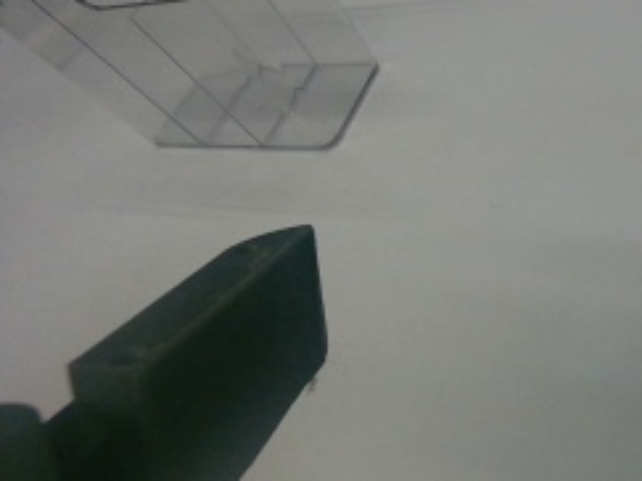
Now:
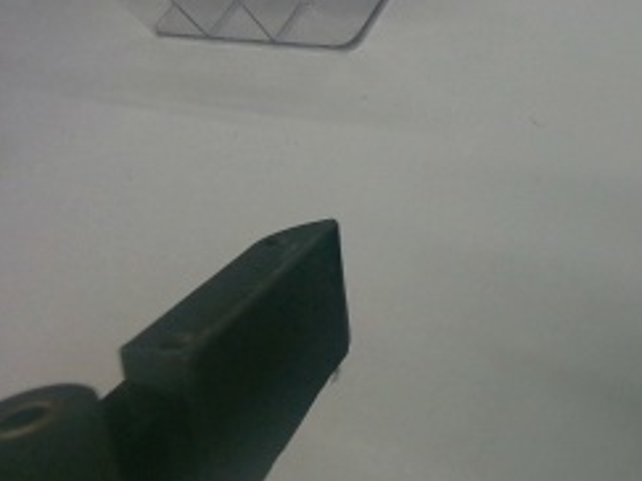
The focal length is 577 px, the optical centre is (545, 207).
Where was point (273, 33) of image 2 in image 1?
[261, 138]
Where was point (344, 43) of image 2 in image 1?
[325, 144]
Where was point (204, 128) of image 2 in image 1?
[200, 228]
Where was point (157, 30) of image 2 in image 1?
[157, 142]
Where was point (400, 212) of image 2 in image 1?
[380, 293]
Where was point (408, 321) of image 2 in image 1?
[391, 392]
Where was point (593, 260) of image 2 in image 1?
[552, 323]
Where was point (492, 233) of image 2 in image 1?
[463, 306]
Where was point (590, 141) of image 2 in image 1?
[545, 215]
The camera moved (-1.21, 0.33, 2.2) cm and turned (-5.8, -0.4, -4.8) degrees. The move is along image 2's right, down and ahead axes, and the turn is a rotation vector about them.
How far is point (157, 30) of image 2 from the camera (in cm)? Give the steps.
Match in image 1: (157, 142)
Lens distortion: small
Corrected for the turn = (157, 142) rotated by (5.8, 0.4, 4.8) degrees = (165, 50)
Shift in y = 50 - 30 = 20 px
Pixels from centre = 50 - 207 = -157 px
Depth = (focal length * move down - pixels from centre * move ahead) / shift = (577 * 0.33 - (-157) * 2.2) / 20 = (190.41 - (-345.4)) / 20 = 535.81 / 20 = 26.8 cm
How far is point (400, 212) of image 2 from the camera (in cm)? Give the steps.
Match in image 1: (380, 293)
Lens distortion: small
Corrected for the turn = (380, 293) rotated by (5.8, 0.4, 4.8) degrees = (382, 220)
Shift in x = 382 - 400 = -18 px
Pixels from centre = 382 - 545 = -163 px
Depth = (focal length * move right - pixels from centre * move ahead) / shift = (577 * (-1.21) - (-163) * 2.2) / (-18) = (-698.17 - (-358.6)) / (-18) = -339.57 / (-18) = 18.9 cm
